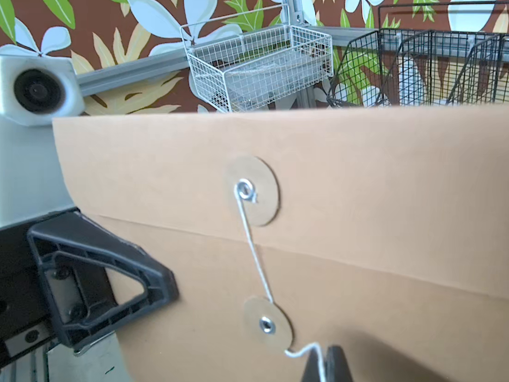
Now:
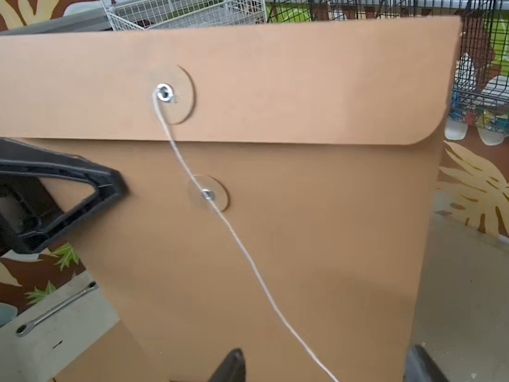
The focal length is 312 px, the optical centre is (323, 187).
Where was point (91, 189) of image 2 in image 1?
moved
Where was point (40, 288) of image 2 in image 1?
hidden
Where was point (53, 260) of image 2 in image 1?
hidden
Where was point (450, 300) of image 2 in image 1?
out of view
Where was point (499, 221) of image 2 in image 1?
out of view
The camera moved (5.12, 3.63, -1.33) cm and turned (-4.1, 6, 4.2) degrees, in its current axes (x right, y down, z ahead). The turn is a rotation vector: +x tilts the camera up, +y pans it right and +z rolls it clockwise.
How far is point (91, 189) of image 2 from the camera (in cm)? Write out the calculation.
Same point in image 1: it moved, so can't triangulate
Depth ≈ 18.0 cm
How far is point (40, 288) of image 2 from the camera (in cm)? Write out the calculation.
Same point in image 1: hidden, so can't triangulate
Depth ≈ 66.9 cm
